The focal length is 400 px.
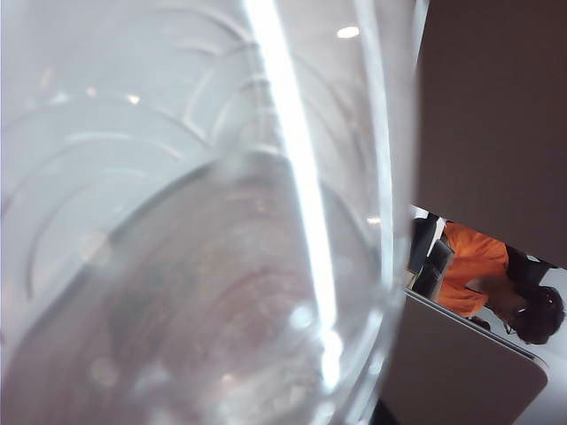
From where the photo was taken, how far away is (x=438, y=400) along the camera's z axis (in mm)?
808

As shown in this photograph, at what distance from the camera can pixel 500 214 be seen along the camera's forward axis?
0.527m

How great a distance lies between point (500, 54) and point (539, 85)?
52mm

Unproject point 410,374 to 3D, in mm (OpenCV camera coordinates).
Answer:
(249, 333, 827)

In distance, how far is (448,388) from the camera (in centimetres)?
76.7

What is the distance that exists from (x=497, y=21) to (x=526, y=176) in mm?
180

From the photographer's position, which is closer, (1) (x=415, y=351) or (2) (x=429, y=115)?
(2) (x=429, y=115)

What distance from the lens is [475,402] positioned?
2.416 feet

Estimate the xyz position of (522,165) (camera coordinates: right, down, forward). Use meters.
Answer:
(0.275, -0.054, 0.478)

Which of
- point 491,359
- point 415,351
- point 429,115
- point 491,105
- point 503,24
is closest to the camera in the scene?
point 503,24

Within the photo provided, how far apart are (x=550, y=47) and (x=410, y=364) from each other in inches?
24.57

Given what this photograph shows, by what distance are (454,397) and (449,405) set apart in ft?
0.109

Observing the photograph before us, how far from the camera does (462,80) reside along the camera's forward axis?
473 millimetres

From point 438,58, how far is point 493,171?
0.503ft

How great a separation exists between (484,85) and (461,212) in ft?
0.583

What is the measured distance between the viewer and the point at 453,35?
45.6 cm

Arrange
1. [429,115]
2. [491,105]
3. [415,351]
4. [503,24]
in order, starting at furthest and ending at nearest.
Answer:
[415,351] → [429,115] → [491,105] → [503,24]

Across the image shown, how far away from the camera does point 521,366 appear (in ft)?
2.067

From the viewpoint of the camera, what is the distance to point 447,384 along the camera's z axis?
765 millimetres

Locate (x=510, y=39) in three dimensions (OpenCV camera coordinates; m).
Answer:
(0.231, -0.179, 0.421)

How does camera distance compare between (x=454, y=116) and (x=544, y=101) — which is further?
(x=454, y=116)

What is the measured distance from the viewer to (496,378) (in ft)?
2.218
